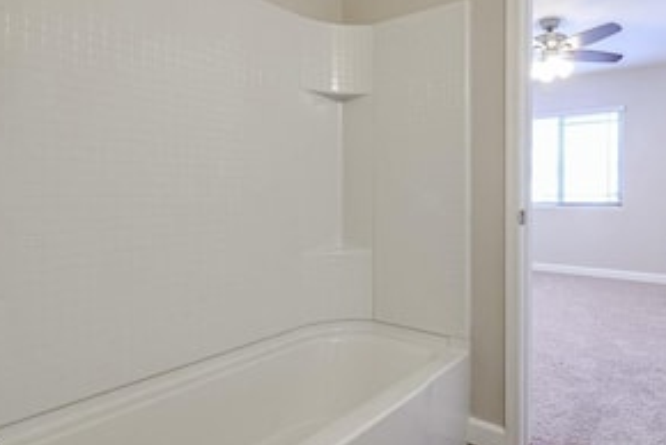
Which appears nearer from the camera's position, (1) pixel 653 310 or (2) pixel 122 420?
(2) pixel 122 420

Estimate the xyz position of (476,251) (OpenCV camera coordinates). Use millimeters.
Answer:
(623, 111, 1819)

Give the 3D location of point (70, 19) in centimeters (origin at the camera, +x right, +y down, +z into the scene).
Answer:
(-72, -61, 156)

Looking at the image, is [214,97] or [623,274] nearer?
[214,97]

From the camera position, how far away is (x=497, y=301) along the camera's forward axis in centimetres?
176

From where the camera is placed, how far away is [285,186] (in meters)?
2.11

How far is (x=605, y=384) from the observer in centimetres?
223

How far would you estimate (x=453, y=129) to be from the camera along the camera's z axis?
184 centimetres

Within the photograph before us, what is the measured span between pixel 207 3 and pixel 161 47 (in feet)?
0.84

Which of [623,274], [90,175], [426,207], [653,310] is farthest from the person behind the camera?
[623,274]

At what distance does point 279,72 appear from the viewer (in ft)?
6.69

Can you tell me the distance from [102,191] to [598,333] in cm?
308

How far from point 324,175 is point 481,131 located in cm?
79

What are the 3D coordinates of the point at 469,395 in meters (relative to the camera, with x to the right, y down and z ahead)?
(0.60, 0.70, 1.85)

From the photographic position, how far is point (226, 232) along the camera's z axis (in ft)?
6.38

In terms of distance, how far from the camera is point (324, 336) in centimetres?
216

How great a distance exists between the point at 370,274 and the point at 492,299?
644 millimetres

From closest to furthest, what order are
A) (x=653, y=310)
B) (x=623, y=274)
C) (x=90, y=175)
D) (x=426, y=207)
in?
(x=90, y=175), (x=426, y=207), (x=653, y=310), (x=623, y=274)

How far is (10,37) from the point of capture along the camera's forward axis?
1.49m

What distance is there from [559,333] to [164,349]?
8.46ft

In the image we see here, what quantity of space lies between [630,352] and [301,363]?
208 cm

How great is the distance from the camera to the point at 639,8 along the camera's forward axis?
2.88 metres

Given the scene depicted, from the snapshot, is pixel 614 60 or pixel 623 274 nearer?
pixel 614 60
